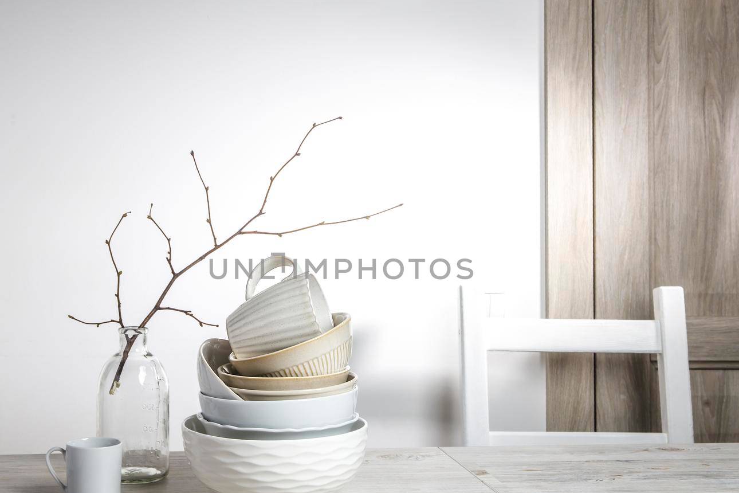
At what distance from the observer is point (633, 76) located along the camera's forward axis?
5.85 ft

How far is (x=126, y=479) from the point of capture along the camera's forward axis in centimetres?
85

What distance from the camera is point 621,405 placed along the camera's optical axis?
1723mm

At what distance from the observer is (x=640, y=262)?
1.76 metres

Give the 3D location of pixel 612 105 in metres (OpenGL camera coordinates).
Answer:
(0.65, 0.38, -1.77)

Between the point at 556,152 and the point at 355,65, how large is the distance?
0.58m

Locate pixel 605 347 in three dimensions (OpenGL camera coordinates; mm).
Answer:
(513, -221, -1412)

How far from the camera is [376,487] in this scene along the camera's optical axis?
845mm

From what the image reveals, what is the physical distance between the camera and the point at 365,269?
1.67 meters

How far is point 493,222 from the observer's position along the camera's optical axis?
5.64 ft

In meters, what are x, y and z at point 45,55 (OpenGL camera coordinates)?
(-0.80, 0.47, -1.55)

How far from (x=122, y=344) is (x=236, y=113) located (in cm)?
88

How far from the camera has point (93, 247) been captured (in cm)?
155

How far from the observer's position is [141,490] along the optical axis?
32.1 inches

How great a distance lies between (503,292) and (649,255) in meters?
0.41

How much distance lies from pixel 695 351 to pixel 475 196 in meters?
0.72

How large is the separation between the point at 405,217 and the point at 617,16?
0.79 m

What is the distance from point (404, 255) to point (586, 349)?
1.66 ft
